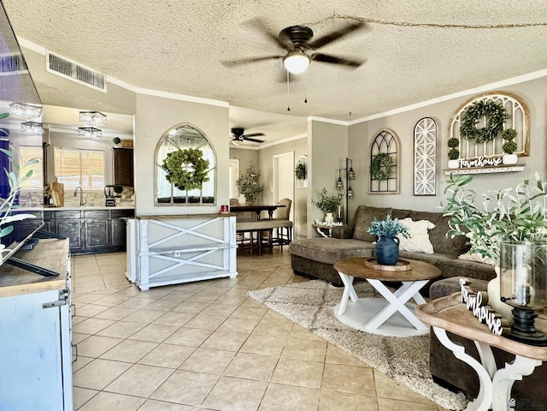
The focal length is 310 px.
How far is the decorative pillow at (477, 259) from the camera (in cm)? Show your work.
Edge pixels: (458, 257), (495, 264)
Real size ≈ 40.2 cm
Apparent size = √((495 − 458)² + (264 − 257)²) = 38 px
Depth = focal length × real size / apparent size = 310 × 40.2 / 38 = 327.9 cm
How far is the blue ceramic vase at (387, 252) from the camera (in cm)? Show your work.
Edge pixels: (387, 236), (387, 265)
Real size ≈ 27.6 cm
Apparent size = 265 − 236 = 29 px
Depth = focal length × real size / apparent size = 310 × 27.6 / 29 = 295.0 cm
